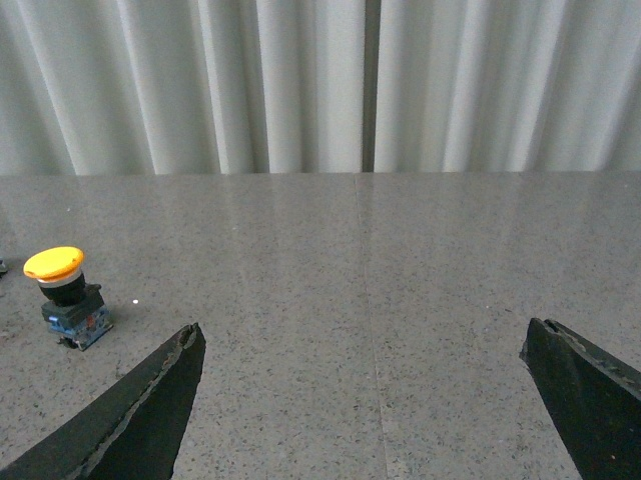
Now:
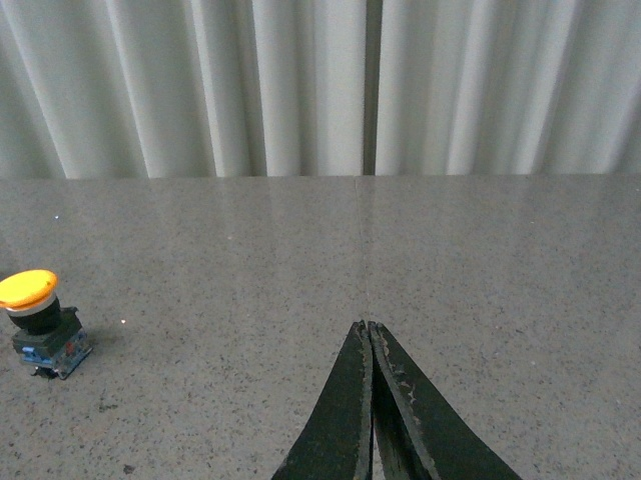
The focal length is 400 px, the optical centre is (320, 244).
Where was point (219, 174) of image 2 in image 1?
[224, 171]
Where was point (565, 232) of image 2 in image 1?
[555, 223]
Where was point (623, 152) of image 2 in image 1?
[613, 150]
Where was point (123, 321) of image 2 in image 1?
[135, 301]
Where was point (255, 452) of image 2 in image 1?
[261, 413]
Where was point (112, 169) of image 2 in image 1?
[120, 166]
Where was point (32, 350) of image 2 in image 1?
[57, 320]
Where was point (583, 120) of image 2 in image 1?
[574, 119]
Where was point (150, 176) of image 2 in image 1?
[157, 172]
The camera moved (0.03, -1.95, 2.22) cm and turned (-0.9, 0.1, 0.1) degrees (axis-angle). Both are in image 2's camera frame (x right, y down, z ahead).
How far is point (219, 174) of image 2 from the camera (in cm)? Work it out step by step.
Same point in image 1: (224, 171)
Lens distortion: small
With the camera's turn undone = (224, 171) rotated by (0.9, -0.1, -0.1) degrees = (223, 165)
Parallax in y = 165 - 174 = -9 px, too small to triangulate
Estimated depth ≈ 65.9 cm
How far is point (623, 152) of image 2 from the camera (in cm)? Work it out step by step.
Same point in image 1: (613, 150)
Lens distortion: small
With the camera's turn undone = (613, 150) rotated by (0.9, -0.1, -0.1) degrees = (613, 143)
Parallax in x = 613 - 623 = -10 px
Pixels from centre = 613 - 320 = 293 px
Depth = (focal length * move right - pixels from centre * move ahead) / parallax = (400 * 0.03 - 293 * 2.22) / (-10) = (12 - 650.46) / (-10) = -638.46 / (-10) = 63.8 cm
